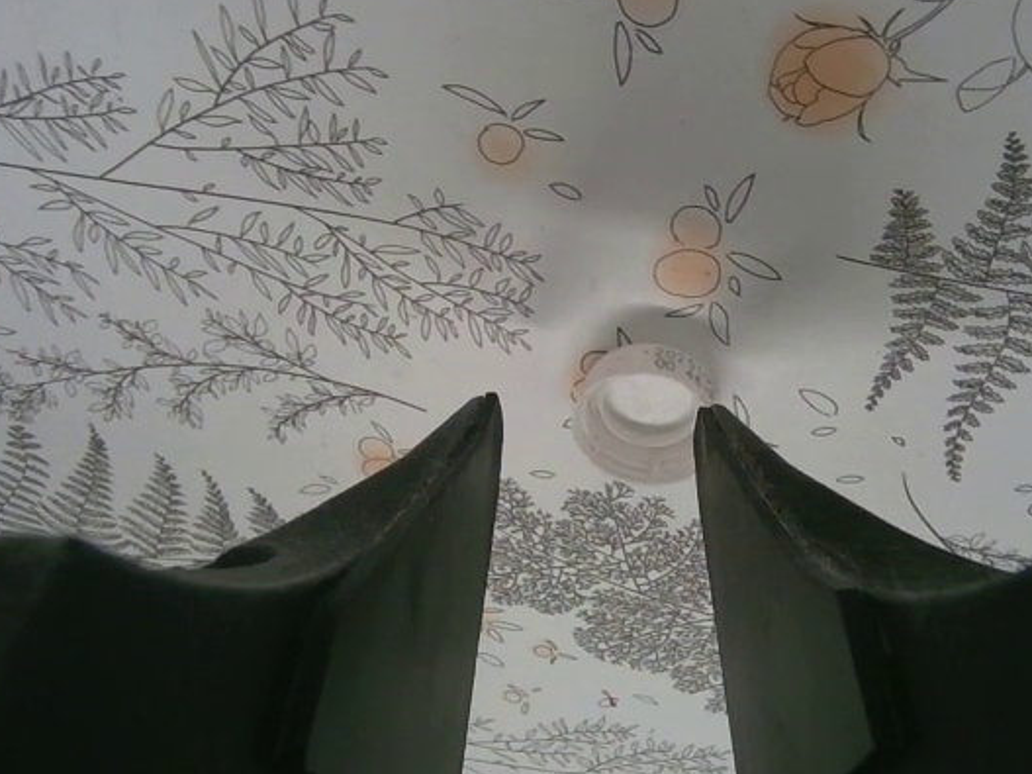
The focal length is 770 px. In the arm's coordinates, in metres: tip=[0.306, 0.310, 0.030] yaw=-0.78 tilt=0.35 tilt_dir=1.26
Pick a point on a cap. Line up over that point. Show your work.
Cap: pixel (645, 412)
Where the gripper would land: (609, 368)
Gap right in the picture ≈ 0.007 m
Gap up in the picture ≈ -0.011 m
Picture right, in the arm's axes = (cos(yaw), sin(yaw)) = (cos(-0.78), sin(-0.78)) = (0.711, -0.703)
Picture up, in the arm's axes = (-sin(yaw), cos(yaw)) = (0.703, 0.711)
Move = gap right * picture right + gap up * picture up = 0.007 * (0.711, -0.703) + (-0.011) * (0.703, 0.711) = (-0.003, -0.013) m
New position = tip + move = (0.306, 0.310) + (-0.003, -0.013) = (0.303, 0.297) m
Length of the move = sqrt((-0.003)^2 + (-0.013)^2) = 0.013 m
Lined up before the move (within 0.02 m)? 0.013 < 0.02, so yes
